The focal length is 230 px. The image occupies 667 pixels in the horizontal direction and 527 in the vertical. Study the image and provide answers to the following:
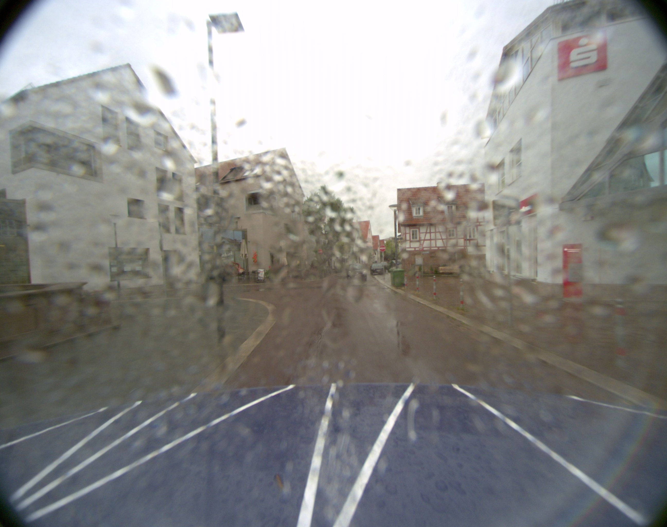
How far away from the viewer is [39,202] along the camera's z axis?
12929 mm

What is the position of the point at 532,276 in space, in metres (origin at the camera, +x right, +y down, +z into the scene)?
(8.10, 0.42, 9.61)

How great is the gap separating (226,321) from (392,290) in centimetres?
934

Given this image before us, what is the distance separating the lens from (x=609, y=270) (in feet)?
24.6

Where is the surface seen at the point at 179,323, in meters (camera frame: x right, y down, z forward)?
(-4.37, 1.62, 6.58)

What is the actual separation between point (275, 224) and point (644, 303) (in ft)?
88.3

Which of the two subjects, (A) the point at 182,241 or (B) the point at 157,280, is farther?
(A) the point at 182,241

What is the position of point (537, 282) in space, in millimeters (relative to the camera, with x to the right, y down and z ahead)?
(8243, 648, 9529)

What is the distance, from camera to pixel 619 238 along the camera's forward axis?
291 inches

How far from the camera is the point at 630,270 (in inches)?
289

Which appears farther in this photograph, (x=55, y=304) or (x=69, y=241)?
(x=69, y=241)

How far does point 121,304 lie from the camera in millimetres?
10435

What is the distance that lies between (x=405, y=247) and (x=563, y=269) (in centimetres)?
1983

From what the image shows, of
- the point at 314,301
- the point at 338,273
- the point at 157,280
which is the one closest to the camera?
the point at 314,301

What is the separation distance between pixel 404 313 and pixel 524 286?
660cm

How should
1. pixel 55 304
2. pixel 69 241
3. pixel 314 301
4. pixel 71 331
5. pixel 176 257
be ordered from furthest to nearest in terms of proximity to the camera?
pixel 176 257 > pixel 69 241 > pixel 314 301 > pixel 71 331 > pixel 55 304

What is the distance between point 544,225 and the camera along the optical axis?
850 cm

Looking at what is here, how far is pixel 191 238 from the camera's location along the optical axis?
21.4m

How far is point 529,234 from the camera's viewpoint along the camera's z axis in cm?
969

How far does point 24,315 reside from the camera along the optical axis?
461cm

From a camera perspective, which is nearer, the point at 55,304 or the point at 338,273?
the point at 55,304

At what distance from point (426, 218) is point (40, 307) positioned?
27.3 metres

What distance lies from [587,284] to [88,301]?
15547 mm
